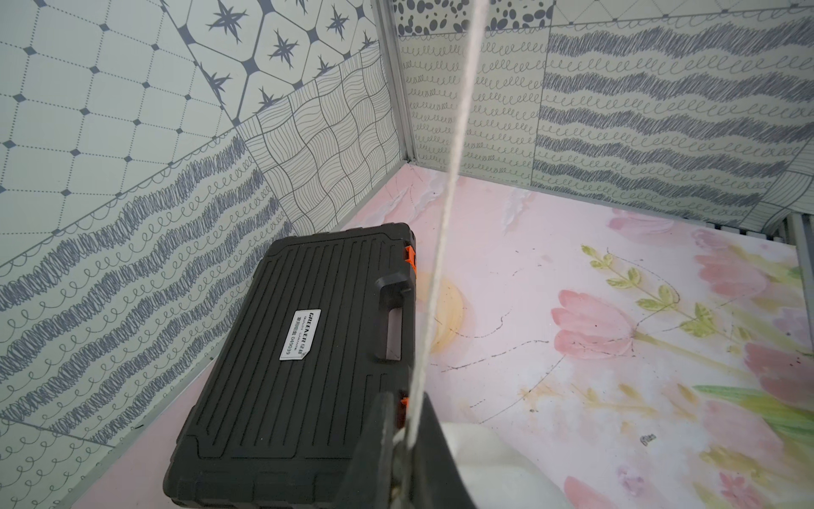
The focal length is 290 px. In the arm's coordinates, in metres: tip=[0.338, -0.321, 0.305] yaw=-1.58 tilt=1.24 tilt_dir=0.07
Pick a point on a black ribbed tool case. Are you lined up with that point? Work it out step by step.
Black ribbed tool case: at (272, 426)
Spot straight below the gripper: (469, 500)
Gap right in the picture: about -0.202 m
Gap up in the picture: about 0.057 m
Picture right, in the arm's axes = (cos(yaw), sin(yaw)) = (cos(-1.58), sin(-1.58)) = (-0.009, -1.000)
Picture up, in the arm's axes = (-sin(yaw), cos(yaw)) = (1.000, -0.009)
Move = gap right * picture right + gap up * picture up = -0.202 * (-0.009, -1.000) + 0.057 * (1.000, -0.009) = (0.059, 0.201) m
Target = tip + move = (0.338, -0.321) + (0.059, 0.201) = (0.397, -0.120) m
Distance to move = sqrt(0.059^2 + 0.201^2) = 0.209 m
Lined up (within 0.02 m)? 0.209 >= 0.02, so no
